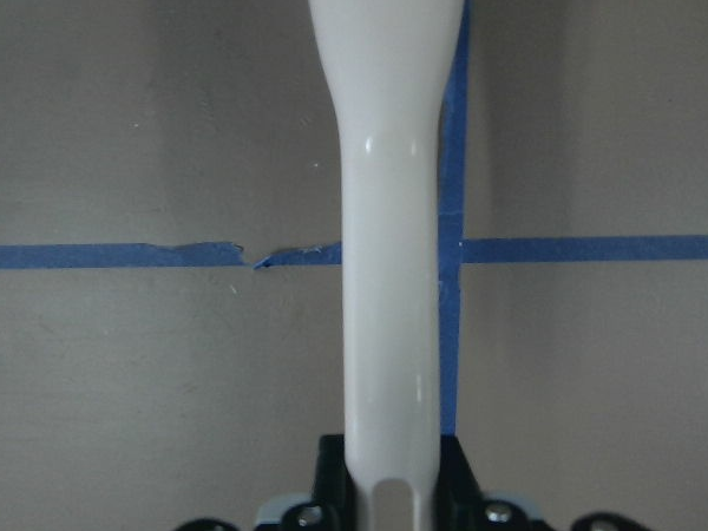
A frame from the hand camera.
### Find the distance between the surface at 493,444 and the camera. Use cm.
23.8

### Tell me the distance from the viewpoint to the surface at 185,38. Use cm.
20.1

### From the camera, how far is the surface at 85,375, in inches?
9.4

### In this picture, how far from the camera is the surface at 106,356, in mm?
235

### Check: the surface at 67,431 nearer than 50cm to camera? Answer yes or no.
yes

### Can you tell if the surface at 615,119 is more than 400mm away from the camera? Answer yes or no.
no

